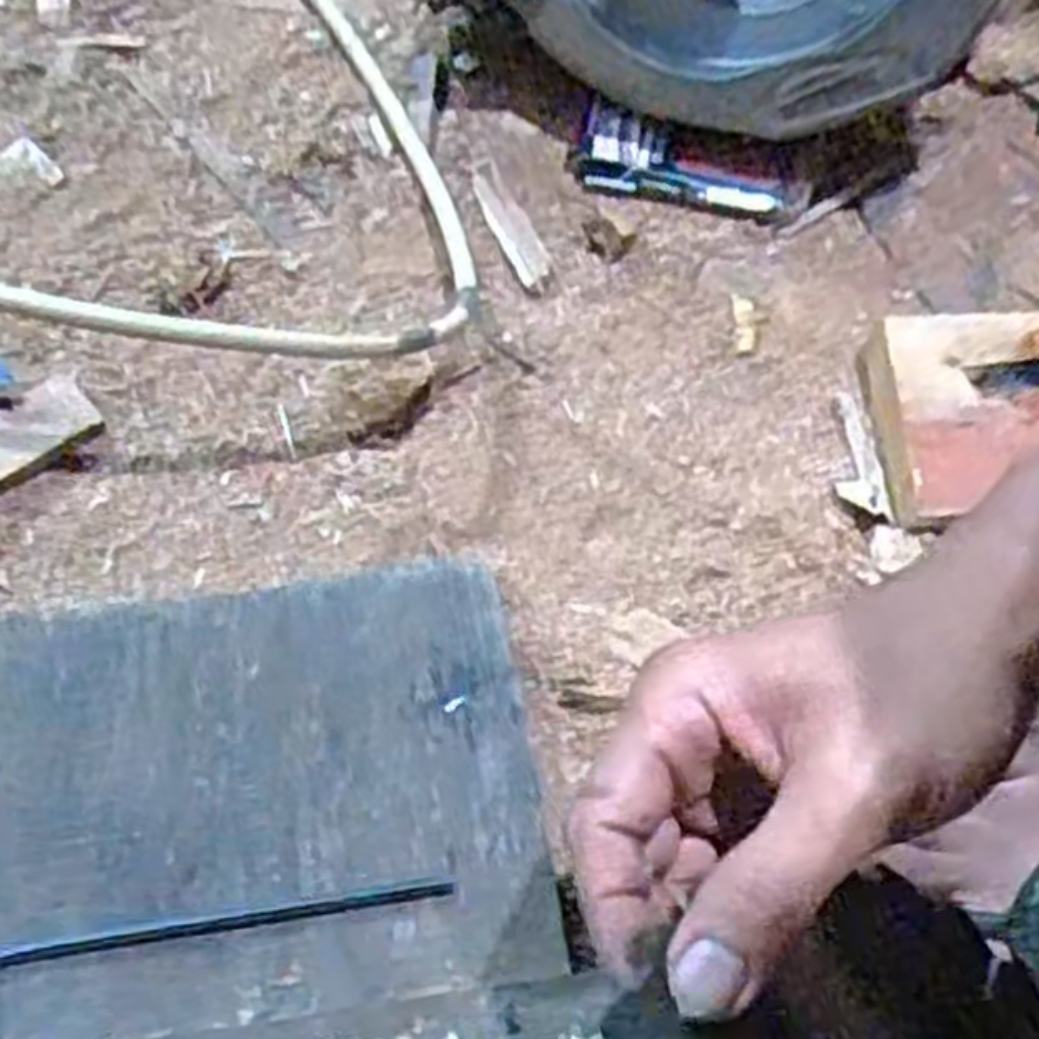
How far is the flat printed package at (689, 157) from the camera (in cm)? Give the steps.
Edge pixels: (579, 137), (807, 201)
Real size ≈ 10.7 cm
Size in the image = √((807 − 579)² + (201 − 137)²) = 237 px
Focal length ≈ 1260 px
Depth = focal length × real size / size in the image = 1260 × 10.7 / 237 = 56.9 cm
